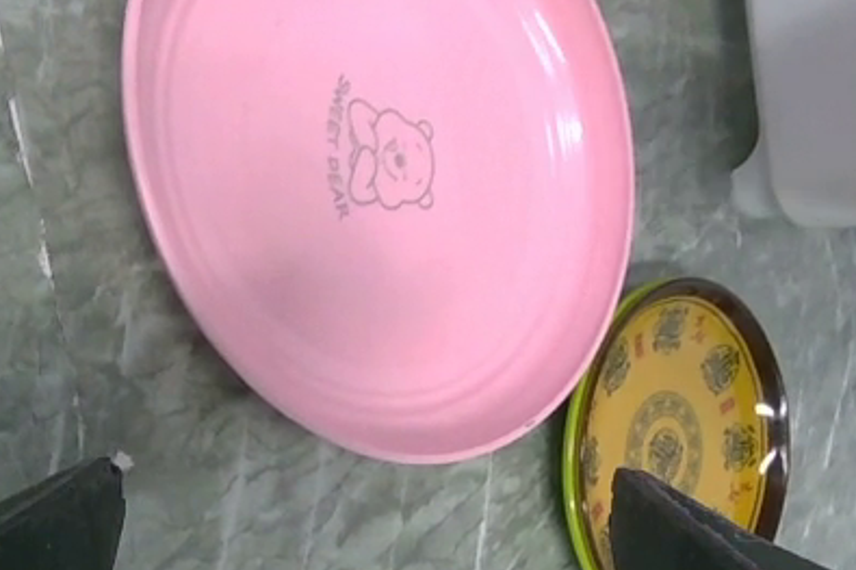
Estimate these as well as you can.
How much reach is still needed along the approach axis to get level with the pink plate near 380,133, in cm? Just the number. 15.8
